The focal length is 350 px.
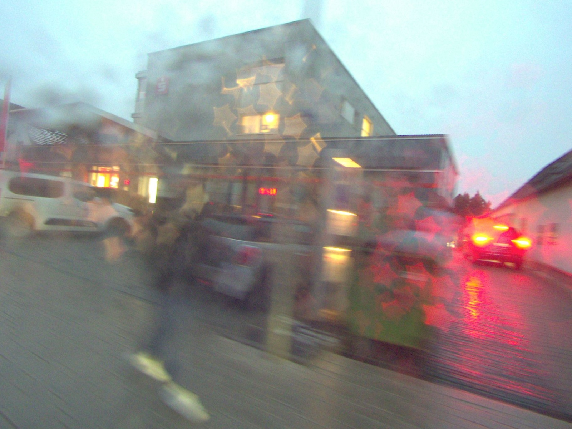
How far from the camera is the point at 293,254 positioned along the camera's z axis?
359 centimetres

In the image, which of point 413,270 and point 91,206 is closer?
point 413,270

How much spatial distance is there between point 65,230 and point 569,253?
15.5m

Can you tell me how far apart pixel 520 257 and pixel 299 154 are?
45.5ft

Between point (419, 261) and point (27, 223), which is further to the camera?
point (27, 223)

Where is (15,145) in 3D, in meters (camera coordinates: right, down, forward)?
(-23.80, -5.85, 30.31)

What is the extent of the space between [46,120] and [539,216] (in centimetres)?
2354

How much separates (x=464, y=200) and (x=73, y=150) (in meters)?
47.5

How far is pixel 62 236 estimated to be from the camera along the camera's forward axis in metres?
10.5

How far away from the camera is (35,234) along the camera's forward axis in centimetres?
1011

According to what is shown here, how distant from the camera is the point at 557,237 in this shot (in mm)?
12642

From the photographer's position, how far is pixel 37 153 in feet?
74.1

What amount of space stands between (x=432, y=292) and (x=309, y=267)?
9.19 feet

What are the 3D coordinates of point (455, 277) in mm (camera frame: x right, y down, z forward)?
(1714, 614, 3617)

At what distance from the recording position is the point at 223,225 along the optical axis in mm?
2961

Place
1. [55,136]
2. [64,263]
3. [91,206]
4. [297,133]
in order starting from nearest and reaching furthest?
[297,133]
[64,263]
[91,206]
[55,136]

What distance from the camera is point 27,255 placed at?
7.47 metres

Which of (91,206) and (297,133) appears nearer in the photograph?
(297,133)

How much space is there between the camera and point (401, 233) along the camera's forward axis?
160 inches

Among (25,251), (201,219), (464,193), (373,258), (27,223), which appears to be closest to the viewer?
(201,219)

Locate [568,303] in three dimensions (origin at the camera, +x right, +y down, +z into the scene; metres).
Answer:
(6.65, 2.02, 8.54)

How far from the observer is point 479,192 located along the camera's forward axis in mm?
50117

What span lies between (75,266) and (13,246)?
265 cm
